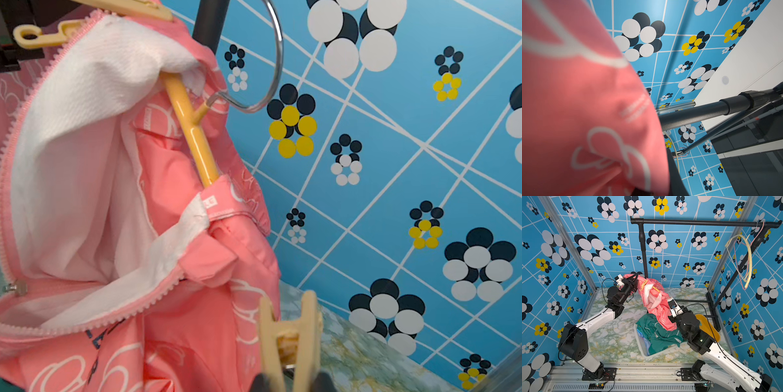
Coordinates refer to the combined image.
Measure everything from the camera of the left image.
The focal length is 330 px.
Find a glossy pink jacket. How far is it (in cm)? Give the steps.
Pixel: (156, 375)
Edge pixels: (2, 274), (267, 241)
Span in pixels = √((267 - 2)² + (274 - 241)²) = 267 px
True span ≈ 15.6 cm
Distance from the camera = focal length × true span / span in pixels = 330 × 15.6 / 267 = 19.3 cm
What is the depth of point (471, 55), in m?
0.479
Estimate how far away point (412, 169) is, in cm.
55.7
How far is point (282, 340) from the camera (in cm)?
9.6
